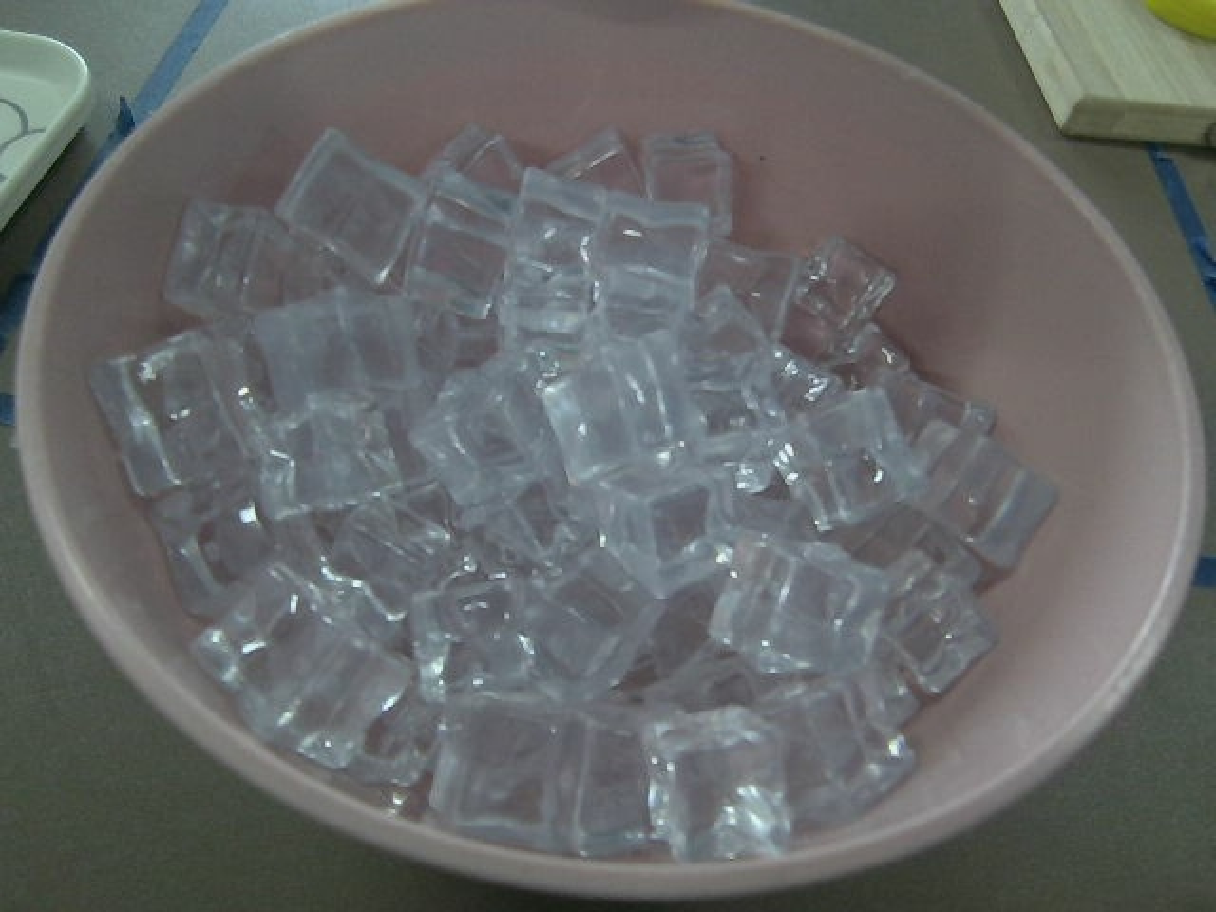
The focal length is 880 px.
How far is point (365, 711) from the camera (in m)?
0.143
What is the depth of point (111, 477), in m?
0.144
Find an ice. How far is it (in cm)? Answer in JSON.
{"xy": [715, 759], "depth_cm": 13.9}
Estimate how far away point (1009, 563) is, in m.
0.179
